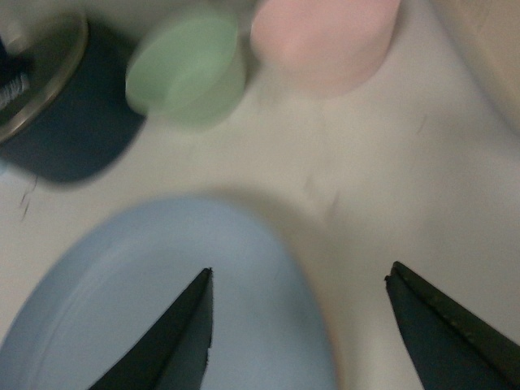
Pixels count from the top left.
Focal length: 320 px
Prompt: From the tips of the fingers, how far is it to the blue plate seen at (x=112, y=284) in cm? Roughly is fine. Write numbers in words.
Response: Twenty centimetres

